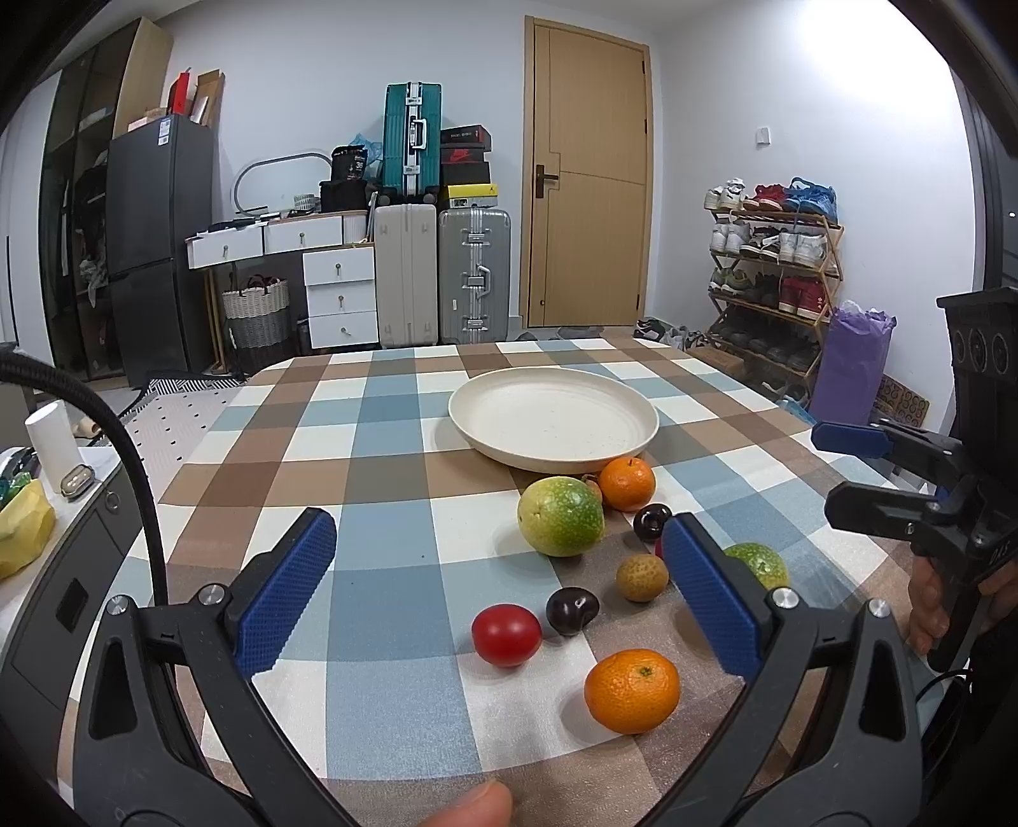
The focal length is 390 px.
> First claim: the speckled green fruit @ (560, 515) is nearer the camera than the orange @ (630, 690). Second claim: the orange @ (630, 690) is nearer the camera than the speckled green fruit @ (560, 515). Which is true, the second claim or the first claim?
the second claim
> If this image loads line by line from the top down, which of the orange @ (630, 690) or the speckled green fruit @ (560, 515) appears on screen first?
the speckled green fruit
